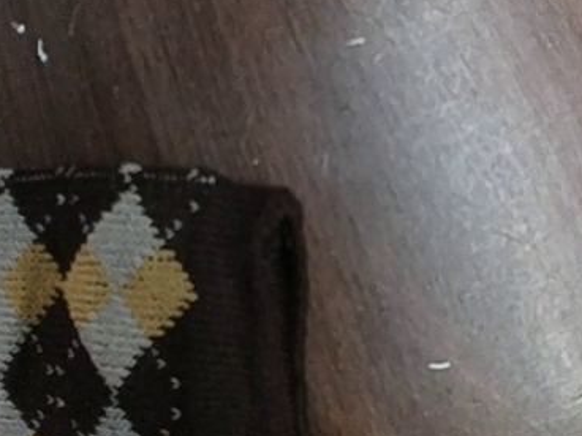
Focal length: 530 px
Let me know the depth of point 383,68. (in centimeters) 9.9 cm.
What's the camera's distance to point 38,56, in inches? 4.1 in.
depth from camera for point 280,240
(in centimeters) 9.6 cm.
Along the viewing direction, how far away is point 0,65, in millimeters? 104 mm.
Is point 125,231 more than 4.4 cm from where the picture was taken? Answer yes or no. Yes.
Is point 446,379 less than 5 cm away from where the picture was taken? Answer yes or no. No.
